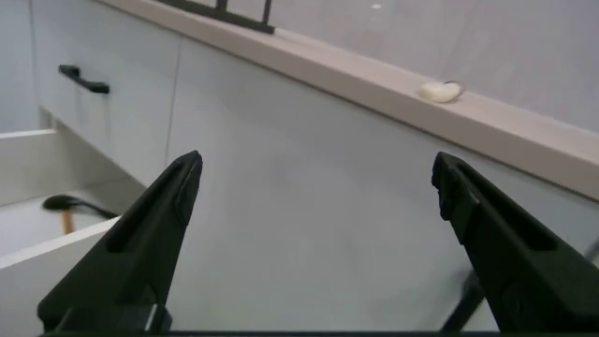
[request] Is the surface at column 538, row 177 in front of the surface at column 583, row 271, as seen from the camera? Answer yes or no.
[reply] no
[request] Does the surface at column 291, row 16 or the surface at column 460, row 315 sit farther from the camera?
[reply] the surface at column 291, row 16
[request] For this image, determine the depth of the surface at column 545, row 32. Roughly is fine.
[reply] roughly 62 cm
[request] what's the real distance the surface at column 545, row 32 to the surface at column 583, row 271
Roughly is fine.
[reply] roughly 76 cm
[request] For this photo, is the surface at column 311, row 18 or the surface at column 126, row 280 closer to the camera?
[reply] the surface at column 126, row 280
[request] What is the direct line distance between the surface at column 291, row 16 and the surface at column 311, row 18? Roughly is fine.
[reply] roughly 6 cm
